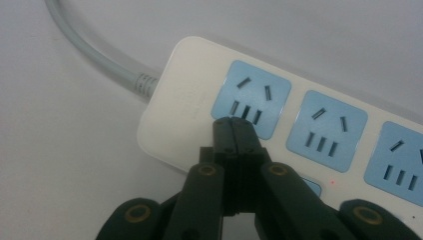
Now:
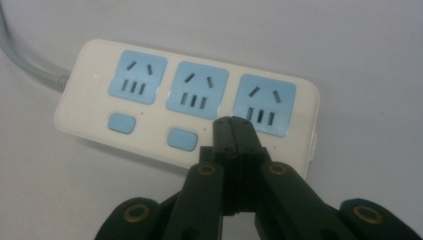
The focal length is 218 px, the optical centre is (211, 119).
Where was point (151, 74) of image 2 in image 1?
[269, 100]
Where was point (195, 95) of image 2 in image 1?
[323, 137]
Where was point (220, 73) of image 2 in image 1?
[358, 115]
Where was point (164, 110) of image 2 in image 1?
[283, 150]
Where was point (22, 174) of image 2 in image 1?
[74, 182]
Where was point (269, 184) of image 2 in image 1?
on the gripper
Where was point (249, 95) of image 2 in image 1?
[391, 149]
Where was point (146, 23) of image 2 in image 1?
[240, 16]
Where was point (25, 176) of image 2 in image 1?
[78, 185]
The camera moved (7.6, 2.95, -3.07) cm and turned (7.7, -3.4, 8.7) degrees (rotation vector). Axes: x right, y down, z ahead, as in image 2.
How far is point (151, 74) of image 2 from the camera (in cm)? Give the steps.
Match in image 1: (269, 100)
Lens distortion: small
Without the rotation = (269, 100) rotated by (-7.7, 3.4, -8.7) degrees = (281, 120)
Disparity in x = 281 - 151 = 130 px
Pixels from centre = 281 - 211 = 70 px
Depth = (focal length * move right - pixels from centre * move ahead) / disparity = (218 * 7.6 - 70 * (-3.07)) / 130 = (1656.8 - (-214.9)) / 130 = 1871.7 / 130 = 14.4 cm
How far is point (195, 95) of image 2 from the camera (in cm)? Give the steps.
Match in image 1: (323, 137)
Lens distortion: small
Without the rotation = (323, 137) rotated by (-7.7, 3.4, -8.7) degrees = (346, 149)
Disparity in x = 346 - 195 = 151 px
Pixels from centre = 346 - 211 = 135 px
Depth = (focal length * move right - pixels from centre * move ahead) / disparity = (218 * 7.6 - 135 * (-3.07)) / 151 = (1656.8 - (-414.45)) / 151 = 2071.25 / 151 = 13.7 cm
